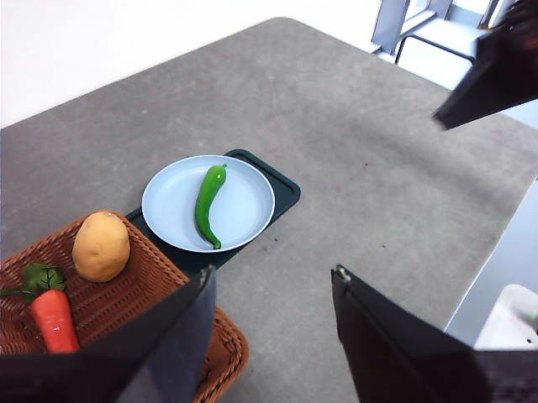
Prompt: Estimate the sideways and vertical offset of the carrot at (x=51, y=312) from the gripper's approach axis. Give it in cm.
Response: Left 25.1 centimetres, then down 19.6 centimetres

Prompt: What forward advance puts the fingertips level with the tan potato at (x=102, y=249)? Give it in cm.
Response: 29.2 centimetres

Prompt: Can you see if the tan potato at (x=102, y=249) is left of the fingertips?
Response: Yes

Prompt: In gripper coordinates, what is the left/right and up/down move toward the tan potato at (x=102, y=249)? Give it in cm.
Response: Left 20.6 centimetres, then down 14.1 centimetres

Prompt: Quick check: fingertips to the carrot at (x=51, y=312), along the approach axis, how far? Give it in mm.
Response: 246 millimetres

